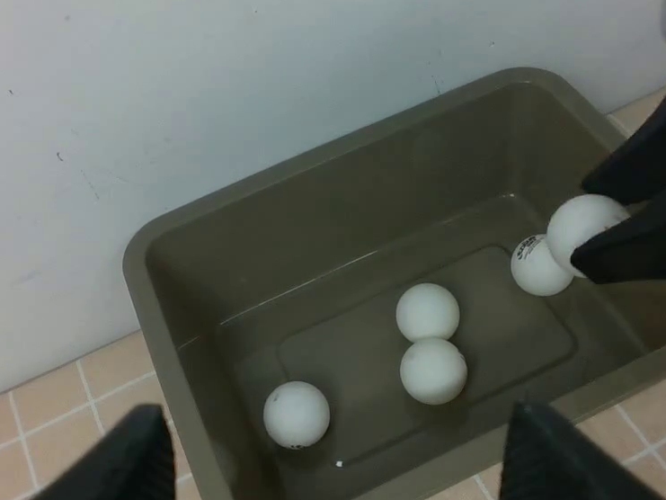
Operator: How far does the logo-marked ball at 536,266 lie from the point of view of this shot in centimeters?
Robot: 52.4 cm
Operator: i need the depth for the spot at pixel 88,199
Give it in centimeters.
Robot: 46.2 cm
Operator: What's the camera depth reading for the spot at pixel 563,150 in centimeters?
Robot: 53.2 cm
Operator: What is the depth value of the spot at pixel 477,416 in centimeters?
Robot: 50.0 cm
Operator: Distance from the spot at pixel 43,66 to the logo-marked ball at 536,266 in centimeters?
Robot: 31.7 cm
Operator: What's farther from the viewpoint: the spot at pixel 182,50 or the spot at pixel 299,342?
Robot: The spot at pixel 299,342
Operator: Find the difference in distance from the camera, the spot at pixel 621,95 versus the spot at pixel 43,66. Give it in centimeters.
Robot: 24.3 cm
Operator: I want to know how far the spot at pixel 88,199 is from the spot at pixel 621,95. Give it in centimeters.
Robot: 40.8 cm
